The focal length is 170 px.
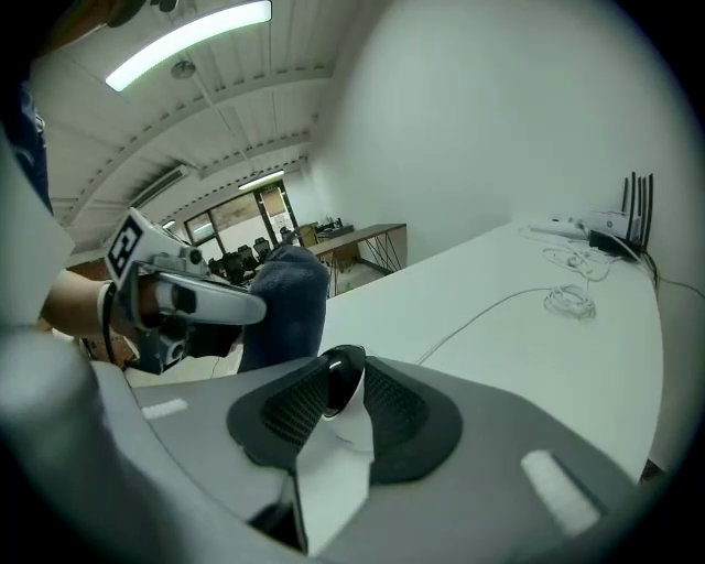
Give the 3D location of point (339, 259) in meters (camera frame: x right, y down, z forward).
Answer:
(-0.192, -0.294, 2.853)

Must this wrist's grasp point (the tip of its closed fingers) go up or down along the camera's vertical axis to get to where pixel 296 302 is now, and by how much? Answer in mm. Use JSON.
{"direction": "up", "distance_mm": 32}

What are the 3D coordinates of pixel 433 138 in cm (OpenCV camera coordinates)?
(50.1, -83.9, 77.3)

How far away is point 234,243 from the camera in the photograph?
4091 mm

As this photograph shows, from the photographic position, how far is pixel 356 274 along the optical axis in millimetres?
2560

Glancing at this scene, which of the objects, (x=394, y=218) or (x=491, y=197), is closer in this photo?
(x=491, y=197)

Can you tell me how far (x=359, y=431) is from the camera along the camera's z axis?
139 mm

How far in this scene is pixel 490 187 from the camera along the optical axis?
0.627 metres

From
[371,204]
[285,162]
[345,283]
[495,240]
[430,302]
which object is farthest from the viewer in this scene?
[285,162]

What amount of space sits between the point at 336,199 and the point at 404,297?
2.907 metres

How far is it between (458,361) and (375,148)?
1.727 metres

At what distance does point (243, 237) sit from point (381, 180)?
4253mm

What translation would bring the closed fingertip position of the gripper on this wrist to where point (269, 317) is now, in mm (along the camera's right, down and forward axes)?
(-59, -19, 18)

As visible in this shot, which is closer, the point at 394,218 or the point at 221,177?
the point at 394,218

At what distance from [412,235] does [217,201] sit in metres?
4.818

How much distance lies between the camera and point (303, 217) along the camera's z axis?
4406 mm

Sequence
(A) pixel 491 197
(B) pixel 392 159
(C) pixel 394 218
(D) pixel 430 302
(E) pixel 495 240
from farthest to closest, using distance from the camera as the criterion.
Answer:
(C) pixel 394 218
(B) pixel 392 159
(A) pixel 491 197
(E) pixel 495 240
(D) pixel 430 302

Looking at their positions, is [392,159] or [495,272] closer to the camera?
[495,272]

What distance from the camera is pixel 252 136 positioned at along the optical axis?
2.104 metres

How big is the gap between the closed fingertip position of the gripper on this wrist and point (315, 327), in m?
0.044

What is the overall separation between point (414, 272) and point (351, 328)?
25.4 cm

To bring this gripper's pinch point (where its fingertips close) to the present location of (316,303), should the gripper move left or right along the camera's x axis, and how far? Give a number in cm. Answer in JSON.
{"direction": "left", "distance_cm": 2.3}

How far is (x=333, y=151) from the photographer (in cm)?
215.9

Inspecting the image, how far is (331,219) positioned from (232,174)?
2579 mm

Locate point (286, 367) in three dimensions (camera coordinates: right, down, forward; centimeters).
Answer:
(-3.6, 5.2, 8.4)

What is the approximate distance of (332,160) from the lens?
2.333 metres

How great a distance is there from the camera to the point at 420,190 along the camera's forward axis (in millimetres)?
1093
